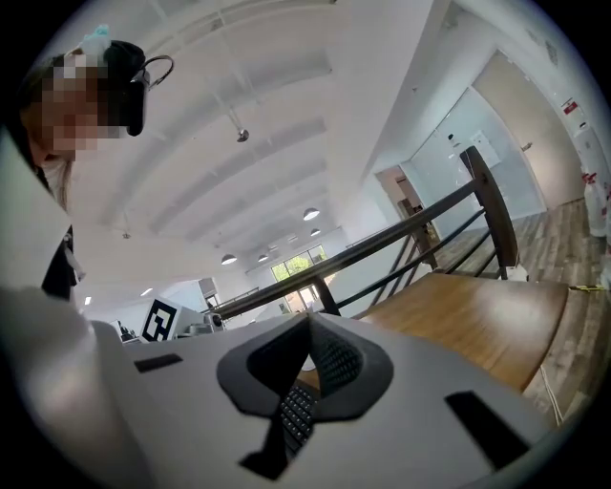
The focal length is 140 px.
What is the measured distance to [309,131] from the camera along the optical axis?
2.14 m

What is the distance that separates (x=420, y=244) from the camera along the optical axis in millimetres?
2021

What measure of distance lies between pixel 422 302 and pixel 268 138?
2.68 m

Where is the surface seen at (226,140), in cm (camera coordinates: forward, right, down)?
(171.2, -119.8, -151.3)

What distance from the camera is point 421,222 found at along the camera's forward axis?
67.9 cm

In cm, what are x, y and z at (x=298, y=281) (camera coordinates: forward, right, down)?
(69.4, -4.8, 18.4)

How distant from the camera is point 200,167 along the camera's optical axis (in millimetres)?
1856

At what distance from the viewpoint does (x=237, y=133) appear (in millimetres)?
1684

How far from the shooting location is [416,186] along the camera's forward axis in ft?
10.48

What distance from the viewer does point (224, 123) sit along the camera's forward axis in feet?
4.83

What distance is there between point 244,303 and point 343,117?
275.4 cm

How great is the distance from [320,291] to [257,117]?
2.32 meters

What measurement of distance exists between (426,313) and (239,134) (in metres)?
2.63

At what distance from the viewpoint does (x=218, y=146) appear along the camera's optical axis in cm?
172.0

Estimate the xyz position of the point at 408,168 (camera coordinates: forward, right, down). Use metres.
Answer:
(3.230, 2.705, -2.036)

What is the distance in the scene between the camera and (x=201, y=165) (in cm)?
185.0

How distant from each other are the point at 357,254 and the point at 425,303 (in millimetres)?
362
